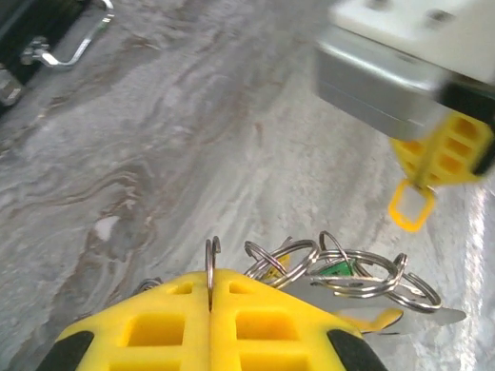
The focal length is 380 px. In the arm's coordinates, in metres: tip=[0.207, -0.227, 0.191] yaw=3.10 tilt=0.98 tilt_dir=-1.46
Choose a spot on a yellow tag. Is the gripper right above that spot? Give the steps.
Yellow tag: at (412, 204)
Spot straight below the gripper: (268, 337)
Gap right in the picture ≈ 0.094 m
Gap up in the picture ≈ 0.068 m
Picture right, in the arm's axes = (cos(yaw), sin(yaw)) = (cos(3.10), sin(3.10)) = (-0.999, 0.042)
Picture up, in the arm's axes = (-sin(yaw), cos(yaw)) = (-0.042, -0.999)
Move = gap right × picture right + gap up × picture up = 0.094 × (-0.999, 0.042) + 0.068 × (-0.042, -0.999) = (-0.097, -0.064) m
Goal = tip + move = (0.207, -0.227) + (-0.097, -0.064) = (0.110, -0.291) m
Length of the move = √((-0.097)² + (-0.064)²) = 0.116 m
Lined up (within 0.02 m)? 0.116 ≥ 0.02, so no
